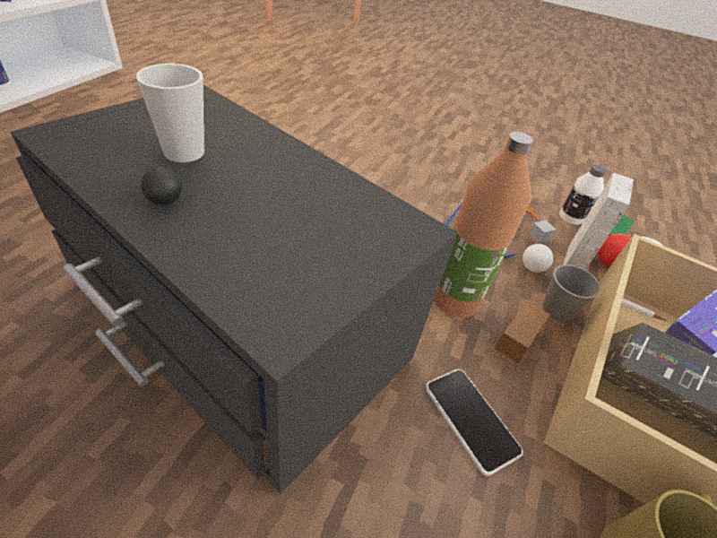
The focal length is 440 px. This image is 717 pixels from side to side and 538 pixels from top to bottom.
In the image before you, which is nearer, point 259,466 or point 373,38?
point 259,466

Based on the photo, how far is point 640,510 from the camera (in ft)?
1.540

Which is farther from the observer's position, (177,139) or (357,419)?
(357,419)

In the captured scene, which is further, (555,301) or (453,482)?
(555,301)

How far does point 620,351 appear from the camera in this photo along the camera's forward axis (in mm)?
580

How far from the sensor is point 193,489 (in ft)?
1.670

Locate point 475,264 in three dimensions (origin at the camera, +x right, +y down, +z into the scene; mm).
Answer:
(177, -7, 660)

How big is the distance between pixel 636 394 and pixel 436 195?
554 mm

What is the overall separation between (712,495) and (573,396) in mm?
167

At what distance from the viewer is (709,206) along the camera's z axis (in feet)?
3.642

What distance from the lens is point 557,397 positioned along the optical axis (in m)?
0.655

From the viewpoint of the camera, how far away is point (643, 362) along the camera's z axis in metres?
0.545

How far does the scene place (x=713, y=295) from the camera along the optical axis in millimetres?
646

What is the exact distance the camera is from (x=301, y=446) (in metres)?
0.480

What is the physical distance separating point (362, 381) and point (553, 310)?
41.0 cm

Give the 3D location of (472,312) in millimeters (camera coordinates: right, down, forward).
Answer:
(195, 74, 746)

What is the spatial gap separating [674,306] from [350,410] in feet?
2.100
